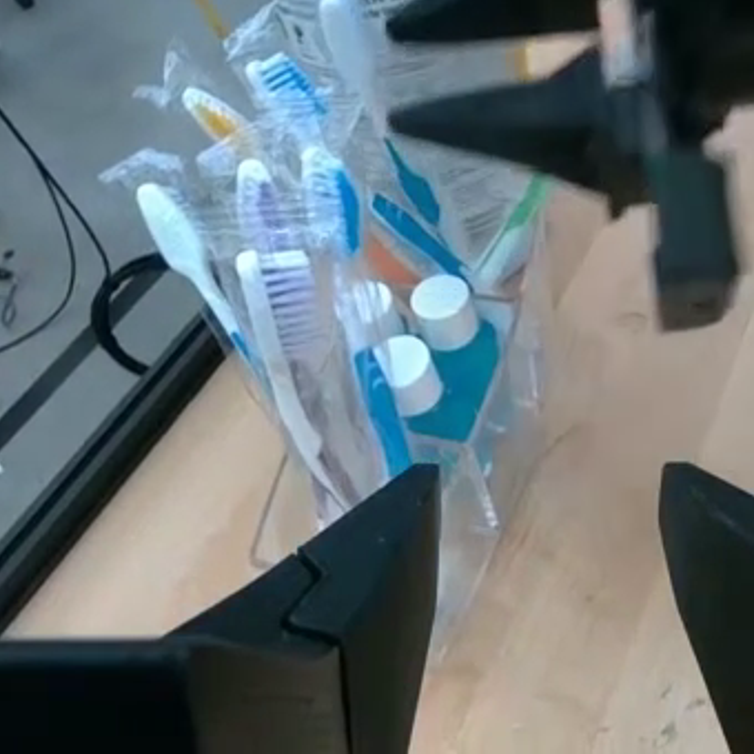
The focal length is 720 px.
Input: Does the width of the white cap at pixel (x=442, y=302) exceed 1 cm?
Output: yep
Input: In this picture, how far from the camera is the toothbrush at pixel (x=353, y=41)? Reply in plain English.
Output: I'd estimate 25.6 cm.
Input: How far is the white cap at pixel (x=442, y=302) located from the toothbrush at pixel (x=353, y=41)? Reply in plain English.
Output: About 9.9 cm apart.
